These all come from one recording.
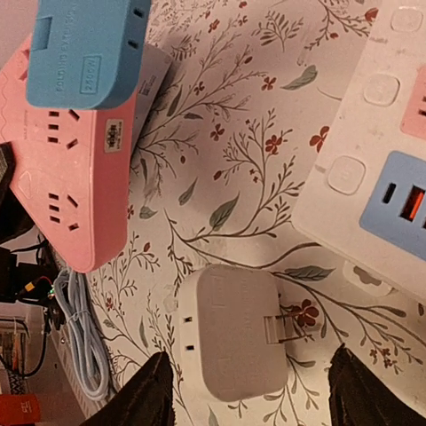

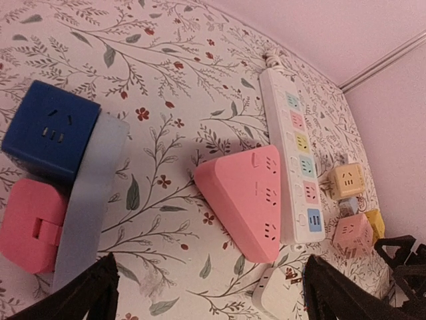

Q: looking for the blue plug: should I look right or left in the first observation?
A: Left
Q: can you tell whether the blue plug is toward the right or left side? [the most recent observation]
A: Left
